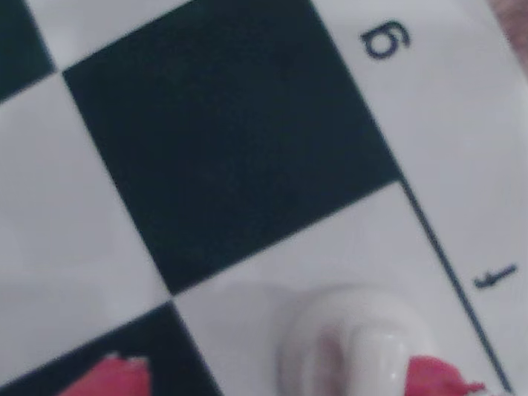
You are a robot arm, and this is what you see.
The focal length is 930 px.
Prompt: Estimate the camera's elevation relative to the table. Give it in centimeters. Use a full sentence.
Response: The lens's height over the table is 12.9 cm.

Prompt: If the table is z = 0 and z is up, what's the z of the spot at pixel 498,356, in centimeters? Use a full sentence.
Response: The spot at pixel 498,356 is 0.0 cm above the table.

